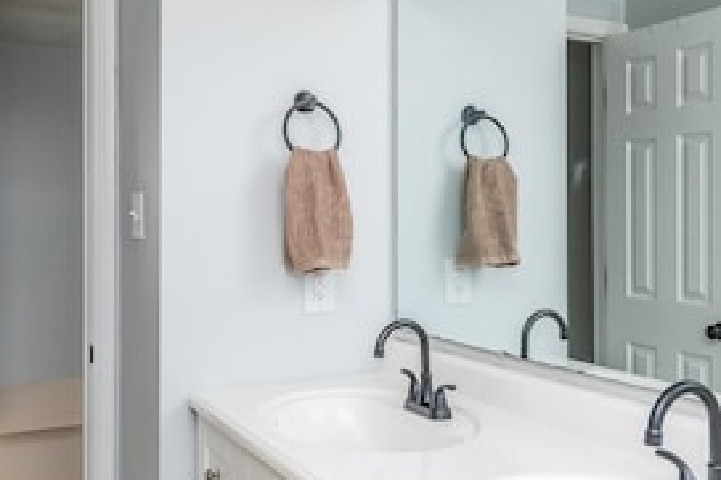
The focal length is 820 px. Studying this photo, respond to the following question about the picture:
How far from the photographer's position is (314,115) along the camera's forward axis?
7.03 feet

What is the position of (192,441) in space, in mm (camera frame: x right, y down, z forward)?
(-401, 484, 2004)

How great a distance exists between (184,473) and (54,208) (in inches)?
124

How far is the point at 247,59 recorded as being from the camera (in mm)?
2054

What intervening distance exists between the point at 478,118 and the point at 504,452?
2.79ft

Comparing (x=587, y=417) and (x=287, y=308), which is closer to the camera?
(x=587, y=417)

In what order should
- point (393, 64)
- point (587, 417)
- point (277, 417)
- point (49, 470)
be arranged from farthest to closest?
1. point (49, 470)
2. point (393, 64)
3. point (277, 417)
4. point (587, 417)

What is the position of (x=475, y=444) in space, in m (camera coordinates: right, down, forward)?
(0.22, 0.39, 1.57)

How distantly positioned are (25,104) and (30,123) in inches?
4.4

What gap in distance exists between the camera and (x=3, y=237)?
4632 mm

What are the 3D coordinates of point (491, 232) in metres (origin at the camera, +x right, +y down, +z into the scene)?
(0.32, -0.02, 1.97)

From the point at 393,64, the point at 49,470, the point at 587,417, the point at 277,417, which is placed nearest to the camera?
the point at 587,417

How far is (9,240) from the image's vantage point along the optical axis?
15.3 feet

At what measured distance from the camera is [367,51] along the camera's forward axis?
220cm

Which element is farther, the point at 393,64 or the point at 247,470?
the point at 393,64

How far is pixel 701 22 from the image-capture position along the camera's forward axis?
55.2 inches

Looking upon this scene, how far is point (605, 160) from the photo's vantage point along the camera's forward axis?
1631mm

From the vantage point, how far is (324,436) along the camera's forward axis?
198cm

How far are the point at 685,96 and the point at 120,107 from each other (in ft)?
5.05

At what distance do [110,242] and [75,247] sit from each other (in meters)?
2.60

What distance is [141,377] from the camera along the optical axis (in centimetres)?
213

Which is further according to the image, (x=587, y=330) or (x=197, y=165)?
(x=197, y=165)

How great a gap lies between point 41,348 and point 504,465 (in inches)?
153
